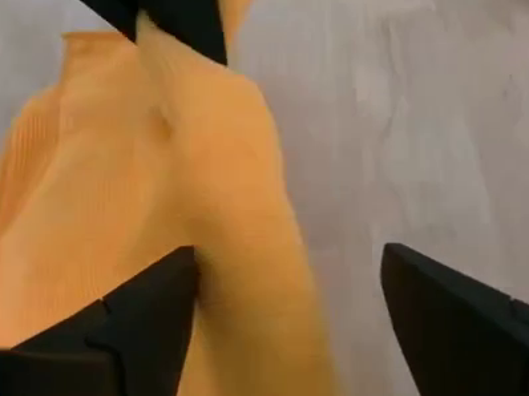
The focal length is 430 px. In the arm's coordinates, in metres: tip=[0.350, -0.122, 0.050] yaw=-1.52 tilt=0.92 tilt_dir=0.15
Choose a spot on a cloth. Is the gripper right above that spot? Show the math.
Cloth: pixel (217, 213)
Where the gripper would land: (288, 262)
Gap right in the image: about -0.016 m
Gap up in the image: about 0.011 m
Image right, in the arm's axes = (cos(yaw), sin(yaw)) = (cos(-1.52), sin(-1.52)) = (0.051, -0.999)
Image up, in the arm's axes = (-sin(yaw), cos(yaw)) = (0.999, 0.051)
Move = gap right * image right + gap up * image up = -0.016 * (0.051, -0.999) + 0.011 * (0.999, 0.051) = (0.010, 0.017) m
Target = tip + move = (0.350, -0.122) + (0.010, 0.017) = (0.360, -0.105) m
Distance to move = sqrt(0.010^2 + 0.017^2) = 0.01972 m
Lined up (within 0.02 m)? 0.01972 < 0.02, so yes
